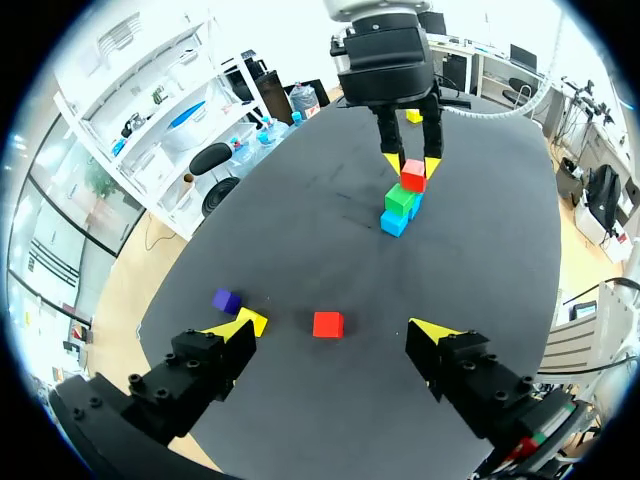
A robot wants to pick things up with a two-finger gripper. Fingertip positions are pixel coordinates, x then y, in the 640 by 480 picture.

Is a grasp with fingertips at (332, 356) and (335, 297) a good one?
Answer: Yes

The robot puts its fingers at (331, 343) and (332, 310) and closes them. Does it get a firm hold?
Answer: Yes

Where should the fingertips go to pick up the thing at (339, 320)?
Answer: [[310, 326], [351, 326]]

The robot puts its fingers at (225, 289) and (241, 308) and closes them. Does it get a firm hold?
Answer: Yes

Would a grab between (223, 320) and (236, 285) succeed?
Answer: Yes

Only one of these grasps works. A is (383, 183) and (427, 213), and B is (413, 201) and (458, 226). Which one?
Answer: A

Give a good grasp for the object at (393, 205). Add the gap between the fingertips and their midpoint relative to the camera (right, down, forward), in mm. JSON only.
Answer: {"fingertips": [[387, 188], [423, 207]], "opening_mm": 59, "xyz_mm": [102, -64, 269]}

